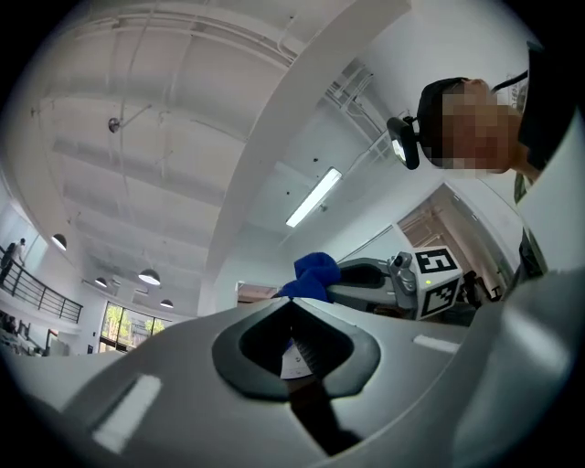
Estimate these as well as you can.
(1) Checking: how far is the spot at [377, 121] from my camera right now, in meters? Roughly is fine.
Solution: 1.49
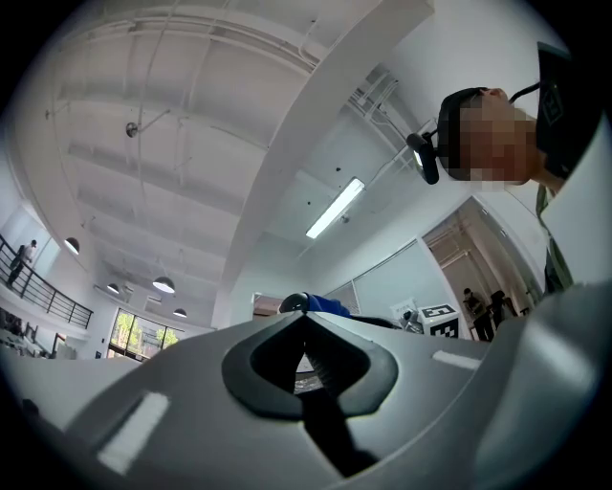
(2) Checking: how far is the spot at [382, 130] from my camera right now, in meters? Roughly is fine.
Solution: 1.62
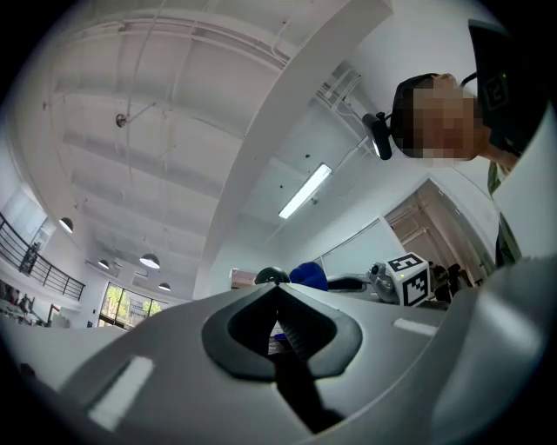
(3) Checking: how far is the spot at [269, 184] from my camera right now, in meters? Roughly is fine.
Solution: 2.79
